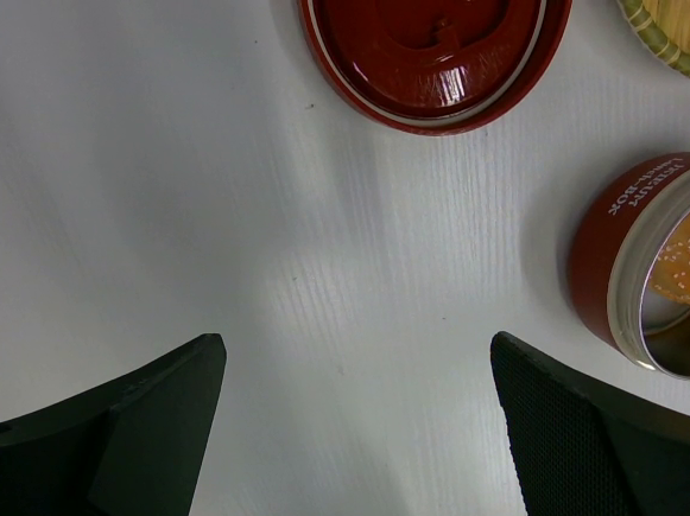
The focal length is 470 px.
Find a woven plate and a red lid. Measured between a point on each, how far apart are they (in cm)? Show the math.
Woven plate: at (683, 30), depth ≈ 21.3 cm
Red lid: at (428, 65), depth ≈ 20.2 cm
Difference across the image ≈ 12.3 cm
Depth difference = 21.3 - 20.2 = 1.1 cm
Total distance = √(difference across the image² + depth difference²) = √(12.3² + 1.1²) = 12.3 cm
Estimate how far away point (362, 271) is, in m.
0.237
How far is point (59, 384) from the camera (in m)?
0.223
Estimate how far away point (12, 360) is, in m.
0.214
